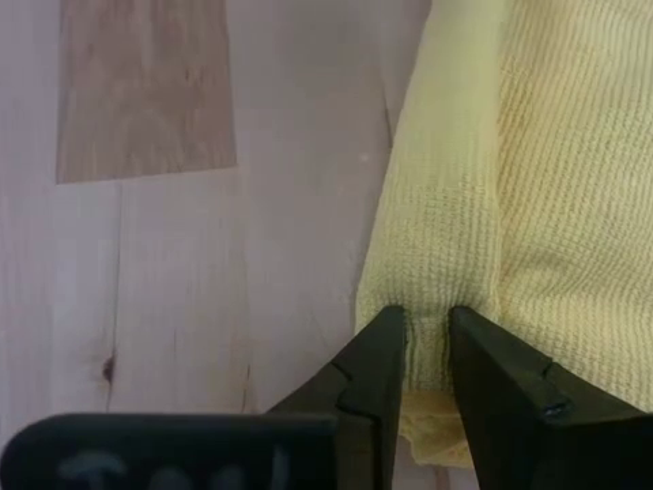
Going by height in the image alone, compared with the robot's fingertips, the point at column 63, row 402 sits lower.
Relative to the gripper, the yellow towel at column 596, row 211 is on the right.
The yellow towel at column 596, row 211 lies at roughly 11.7 centimeters from the camera.
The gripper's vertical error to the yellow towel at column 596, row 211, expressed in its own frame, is 2.3 centimeters up.
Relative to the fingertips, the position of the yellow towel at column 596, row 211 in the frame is higher.
